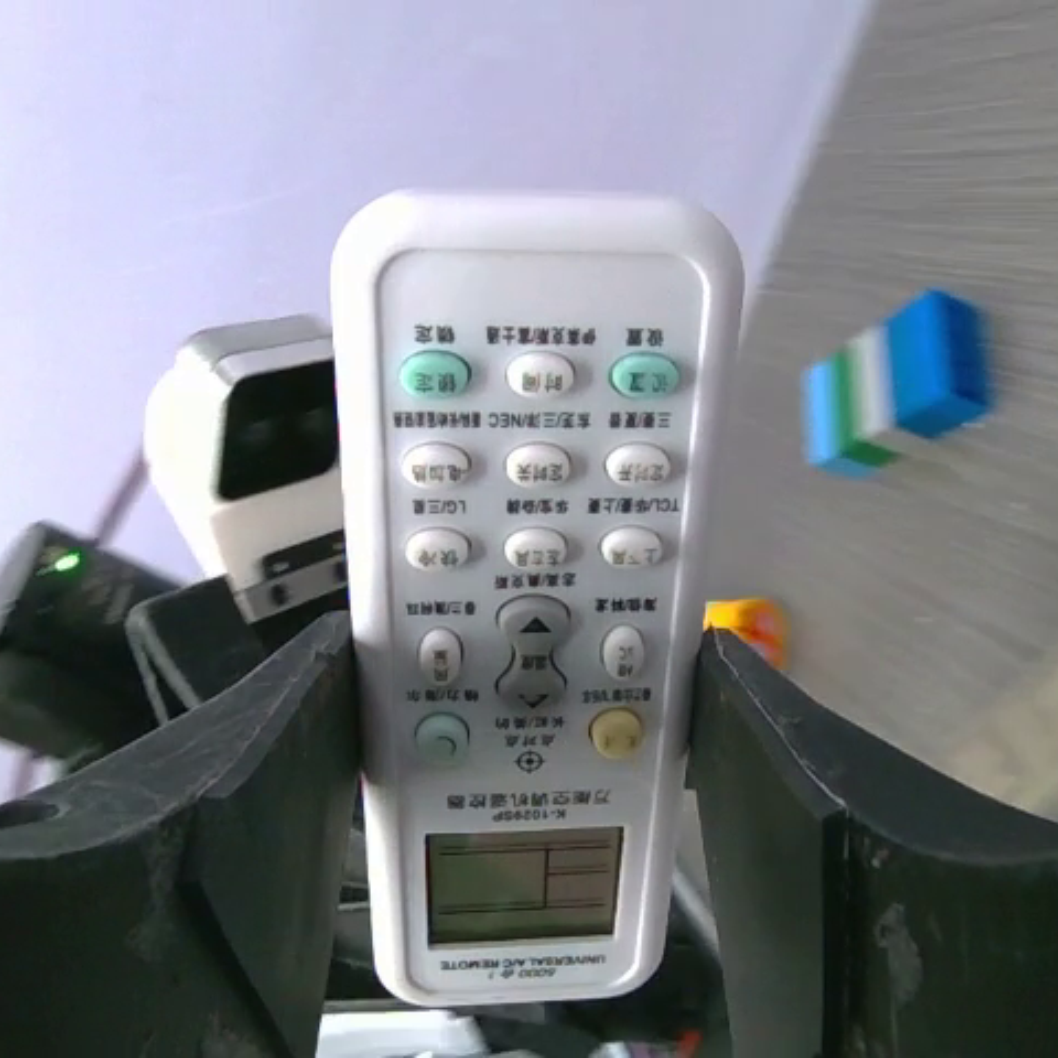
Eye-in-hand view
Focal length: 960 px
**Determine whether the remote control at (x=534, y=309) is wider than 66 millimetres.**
nope

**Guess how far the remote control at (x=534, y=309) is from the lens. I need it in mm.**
112 millimetres

